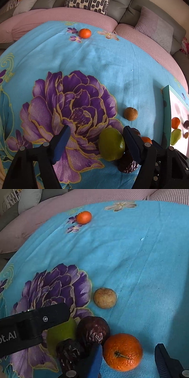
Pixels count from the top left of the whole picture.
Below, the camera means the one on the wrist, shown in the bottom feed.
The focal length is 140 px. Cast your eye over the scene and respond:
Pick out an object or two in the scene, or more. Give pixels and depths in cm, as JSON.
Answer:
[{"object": "tangerine", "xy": [122, 351], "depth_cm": 10.7}]

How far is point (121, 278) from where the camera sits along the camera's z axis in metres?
0.187

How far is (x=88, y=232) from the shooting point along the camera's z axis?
303mm

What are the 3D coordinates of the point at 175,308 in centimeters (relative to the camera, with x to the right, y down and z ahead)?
(8.8, 2.6, 13.3)

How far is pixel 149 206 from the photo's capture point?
0.308 meters

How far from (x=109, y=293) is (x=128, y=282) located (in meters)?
0.038

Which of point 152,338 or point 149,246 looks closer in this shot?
point 152,338

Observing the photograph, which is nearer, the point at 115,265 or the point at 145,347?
the point at 145,347

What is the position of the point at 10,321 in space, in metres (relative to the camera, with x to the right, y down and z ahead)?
(-0.054, 0.020, 0.075)

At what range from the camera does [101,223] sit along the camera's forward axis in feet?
1.025

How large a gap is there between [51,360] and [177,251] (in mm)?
235

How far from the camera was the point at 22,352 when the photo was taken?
0.565ft

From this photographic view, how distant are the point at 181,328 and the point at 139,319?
0.046 meters

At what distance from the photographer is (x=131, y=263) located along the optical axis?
19.9 cm

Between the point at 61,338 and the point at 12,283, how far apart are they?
233 millimetres

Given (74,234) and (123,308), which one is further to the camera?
(74,234)

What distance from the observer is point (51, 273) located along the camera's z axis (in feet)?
0.826

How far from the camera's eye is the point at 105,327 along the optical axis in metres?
0.133
